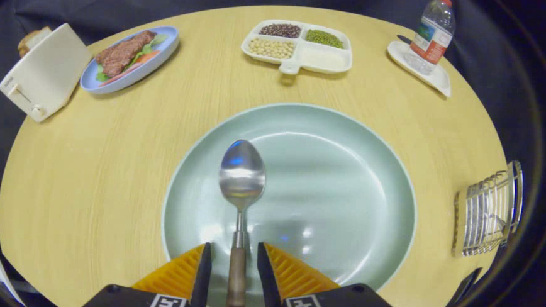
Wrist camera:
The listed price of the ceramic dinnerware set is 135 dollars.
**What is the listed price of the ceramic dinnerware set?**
The listed price of the ceramic dinnerware set is 135 dollars.

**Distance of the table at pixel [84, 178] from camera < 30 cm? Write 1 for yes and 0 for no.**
1

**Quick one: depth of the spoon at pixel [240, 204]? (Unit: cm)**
15.1 cm

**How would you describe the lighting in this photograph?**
The table is brightly lit, while the surrounding background is dark.

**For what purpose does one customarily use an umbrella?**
An umbrella is customarily used to shelter a person from rain or sun.

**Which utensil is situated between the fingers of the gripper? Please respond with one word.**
Spoon

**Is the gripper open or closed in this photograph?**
It is open.

